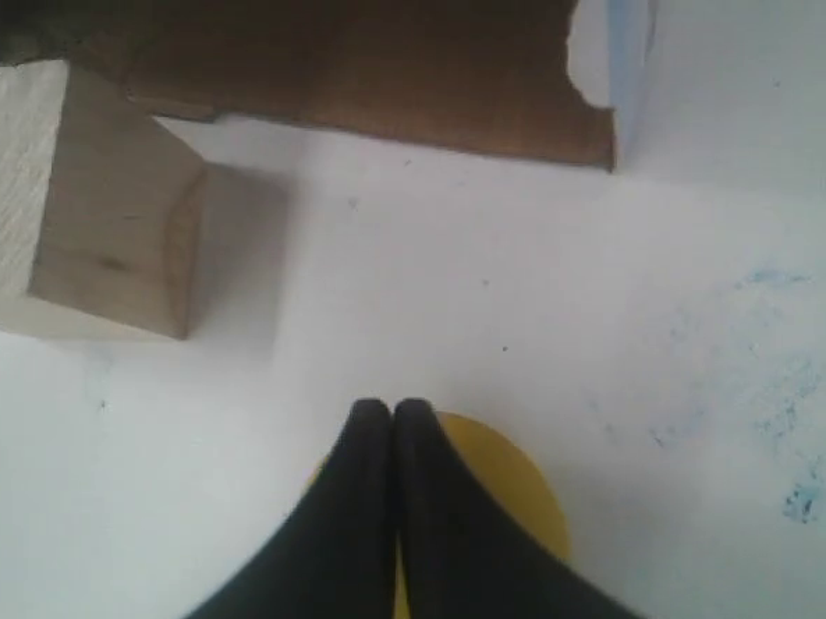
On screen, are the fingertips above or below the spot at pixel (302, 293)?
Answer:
Below.
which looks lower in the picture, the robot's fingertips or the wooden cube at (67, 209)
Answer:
The robot's fingertips.
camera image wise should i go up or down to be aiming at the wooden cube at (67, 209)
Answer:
Up.
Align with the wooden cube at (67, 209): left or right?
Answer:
Left.
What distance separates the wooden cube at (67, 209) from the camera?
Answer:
6.8 in.
